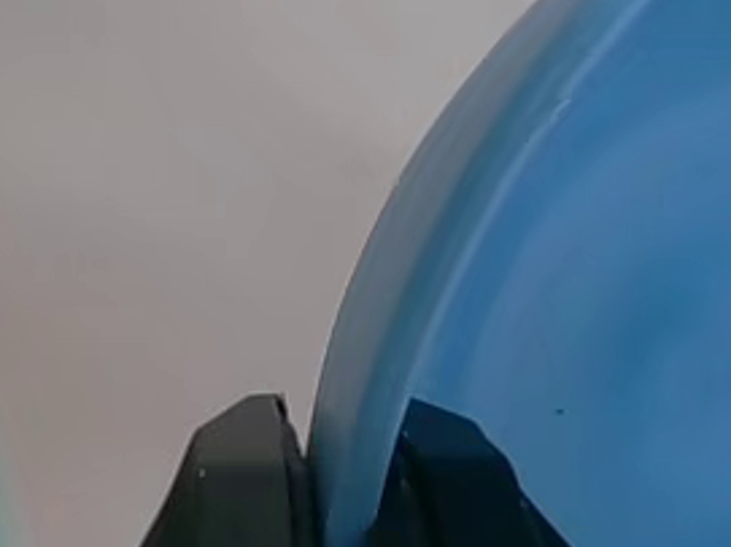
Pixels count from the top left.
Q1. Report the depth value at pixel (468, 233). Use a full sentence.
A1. The distance from the camera to pixel (468, 233) is 7.1 centimetres.

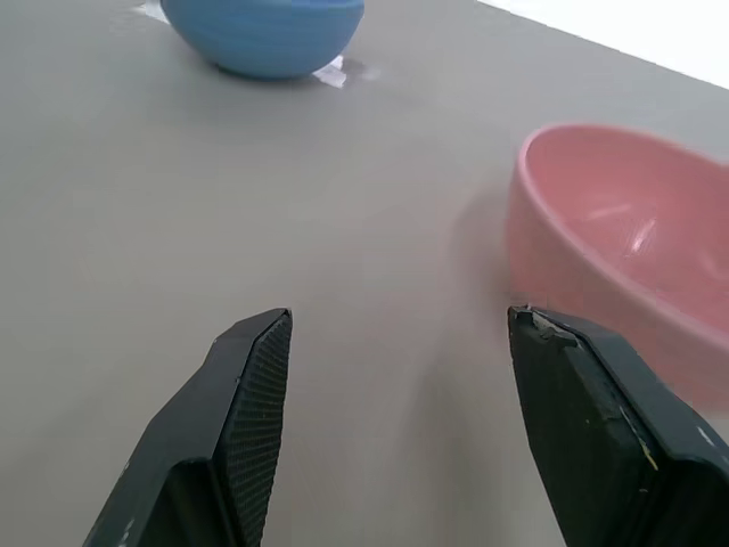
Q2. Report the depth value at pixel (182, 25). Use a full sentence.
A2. The distance from the camera to pixel (182, 25) is 25.4 centimetres.

